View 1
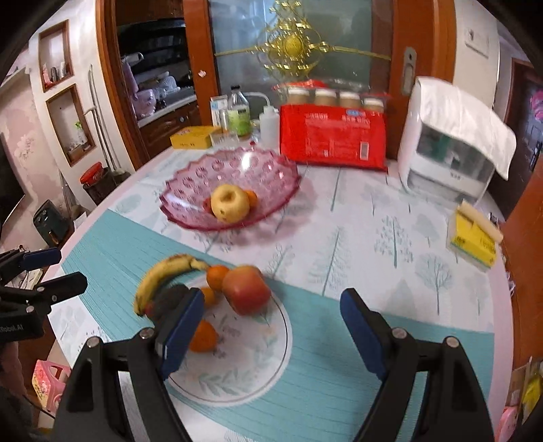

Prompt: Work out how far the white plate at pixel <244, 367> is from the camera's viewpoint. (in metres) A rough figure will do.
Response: 0.23 m.

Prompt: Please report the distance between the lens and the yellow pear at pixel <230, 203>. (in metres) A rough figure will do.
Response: About 0.34 m from the camera.

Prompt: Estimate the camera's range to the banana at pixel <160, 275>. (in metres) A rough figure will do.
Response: I'd estimate 0.29 m.

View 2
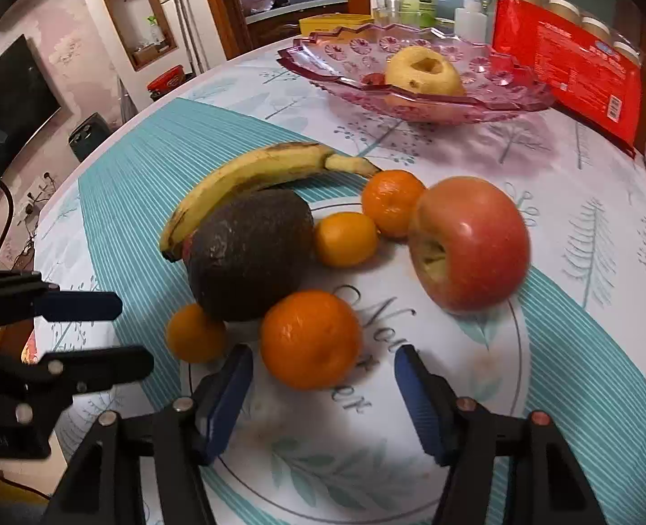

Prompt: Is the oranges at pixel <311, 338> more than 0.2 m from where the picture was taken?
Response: Nope.

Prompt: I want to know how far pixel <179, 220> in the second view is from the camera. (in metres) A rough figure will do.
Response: Approximately 0.16 m.

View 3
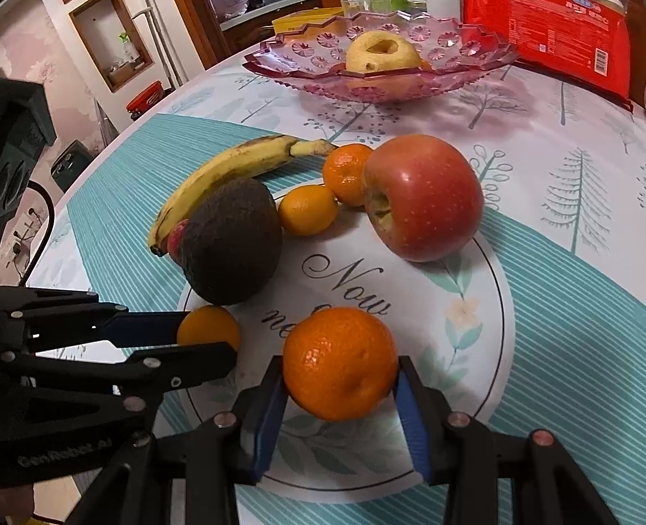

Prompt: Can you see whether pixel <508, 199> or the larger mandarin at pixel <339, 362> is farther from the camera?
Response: Pixel <508, 199>, by depth.

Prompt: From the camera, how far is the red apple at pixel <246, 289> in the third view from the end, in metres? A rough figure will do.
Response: Close to 0.24 m.

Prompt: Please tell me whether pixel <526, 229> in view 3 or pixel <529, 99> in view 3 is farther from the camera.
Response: Pixel <529, 99> in view 3 lies farther out.

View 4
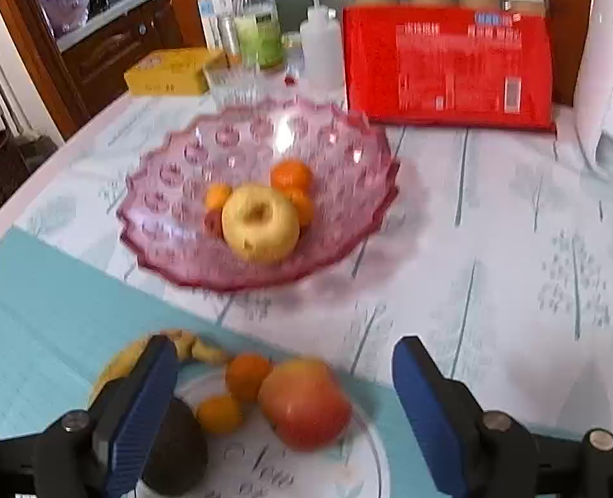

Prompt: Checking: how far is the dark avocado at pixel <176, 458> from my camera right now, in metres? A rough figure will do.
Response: It's 0.23 m away.

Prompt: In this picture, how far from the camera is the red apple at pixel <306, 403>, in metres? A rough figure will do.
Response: Looks like 0.24 m.

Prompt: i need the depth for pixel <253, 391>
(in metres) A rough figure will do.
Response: 0.28 m, roughly.

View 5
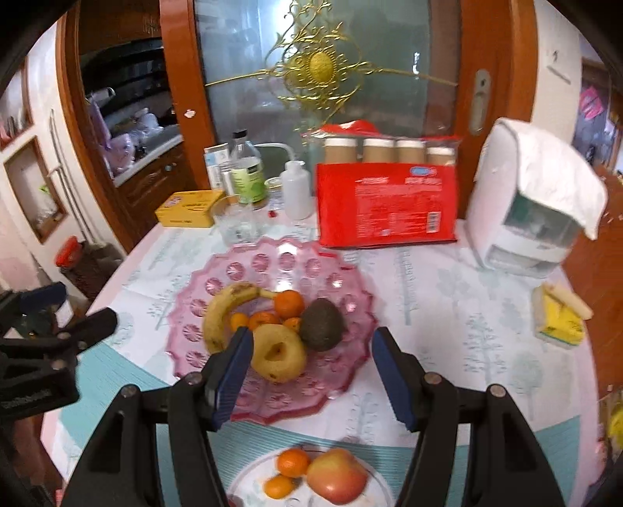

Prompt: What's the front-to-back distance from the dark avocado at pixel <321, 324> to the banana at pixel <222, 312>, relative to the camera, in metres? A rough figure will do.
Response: Roughly 0.04 m.

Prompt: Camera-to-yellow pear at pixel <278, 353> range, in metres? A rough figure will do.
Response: The camera is 0.26 m from the yellow pear at pixel <278, 353>.

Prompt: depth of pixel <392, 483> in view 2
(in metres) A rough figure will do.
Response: 0.10 m.

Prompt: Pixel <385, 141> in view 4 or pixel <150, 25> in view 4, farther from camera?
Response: Pixel <150, 25> in view 4 is further.

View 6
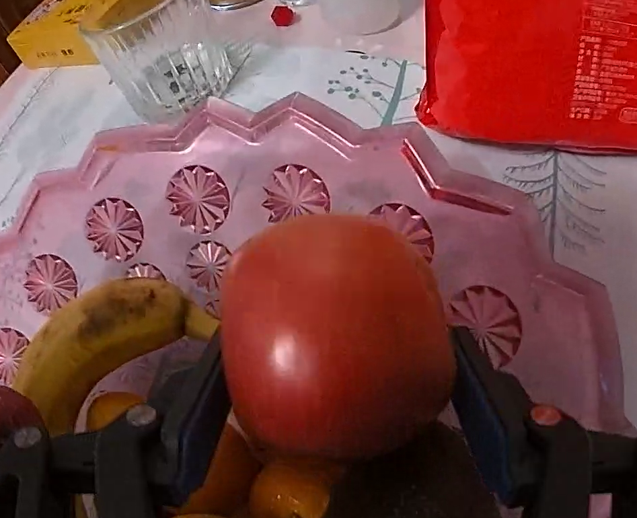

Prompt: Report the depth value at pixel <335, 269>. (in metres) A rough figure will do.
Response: Approximately 0.09 m.

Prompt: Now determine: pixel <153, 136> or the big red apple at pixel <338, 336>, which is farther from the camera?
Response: Pixel <153, 136> is deeper.

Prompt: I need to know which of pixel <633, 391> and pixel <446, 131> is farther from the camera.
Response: Pixel <446, 131> is the farther one.

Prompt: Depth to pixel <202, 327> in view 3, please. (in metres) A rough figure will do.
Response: It's about 0.14 m away.

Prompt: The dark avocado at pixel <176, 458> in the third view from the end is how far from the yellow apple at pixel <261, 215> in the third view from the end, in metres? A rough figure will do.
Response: Roughly 0.21 m in a straight line.

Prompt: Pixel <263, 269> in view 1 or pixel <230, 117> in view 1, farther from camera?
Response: Pixel <230, 117> in view 1 is further.

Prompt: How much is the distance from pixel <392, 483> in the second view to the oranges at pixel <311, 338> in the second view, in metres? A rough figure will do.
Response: Roughly 0.09 m.

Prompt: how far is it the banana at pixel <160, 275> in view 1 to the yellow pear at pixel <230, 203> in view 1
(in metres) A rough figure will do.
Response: About 0.17 m, straight-line.

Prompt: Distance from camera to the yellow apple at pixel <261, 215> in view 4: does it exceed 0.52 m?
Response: Nope.

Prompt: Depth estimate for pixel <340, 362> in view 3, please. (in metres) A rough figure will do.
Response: Somewhere near 0.09 m.

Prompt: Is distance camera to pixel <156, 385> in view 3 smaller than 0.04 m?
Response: Nope.

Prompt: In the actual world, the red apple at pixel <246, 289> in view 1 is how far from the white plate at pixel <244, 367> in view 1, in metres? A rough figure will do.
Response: Roughly 0.11 m.

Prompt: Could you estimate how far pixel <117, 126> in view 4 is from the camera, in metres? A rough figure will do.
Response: Roughly 0.61 m from the viewpoint.

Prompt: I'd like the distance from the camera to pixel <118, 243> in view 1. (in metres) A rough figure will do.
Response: About 0.38 m.

